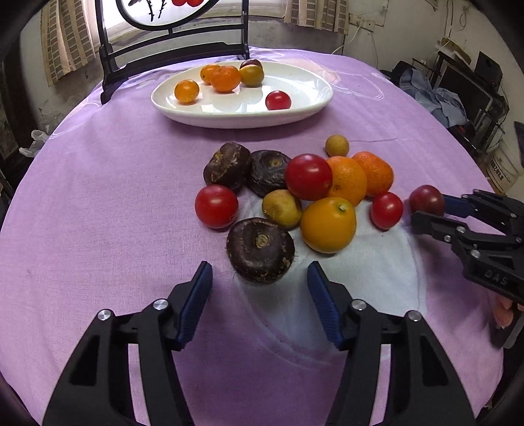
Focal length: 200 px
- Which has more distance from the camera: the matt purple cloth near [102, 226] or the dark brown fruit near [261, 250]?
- the matt purple cloth
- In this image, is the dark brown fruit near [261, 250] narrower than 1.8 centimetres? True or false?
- false
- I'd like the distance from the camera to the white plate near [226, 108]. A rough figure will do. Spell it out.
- twenty-three centimetres
